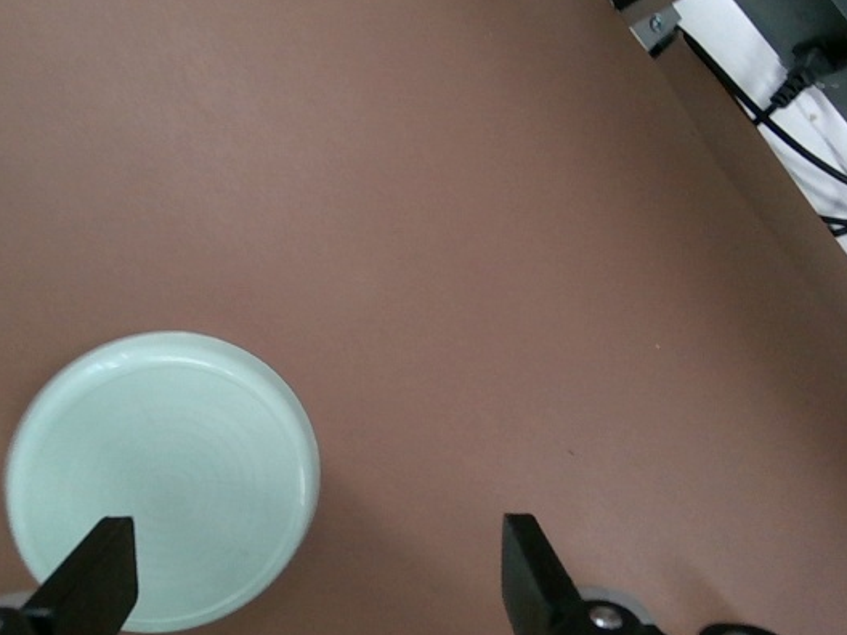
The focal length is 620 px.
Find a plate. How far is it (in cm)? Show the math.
Pixel: (172, 430)
Opposite edges: (32, 404), (294, 551)
Size in the image = sqrt((294 - 32)^2 + (551 - 404)^2) = 300 px
Physical size: about 18.1 cm
Depth = focal length * physical size / size in the image = 620 * 18.1 / 300 = 37.4 cm
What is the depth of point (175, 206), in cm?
37.4
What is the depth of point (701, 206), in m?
0.449
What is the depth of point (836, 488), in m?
0.487
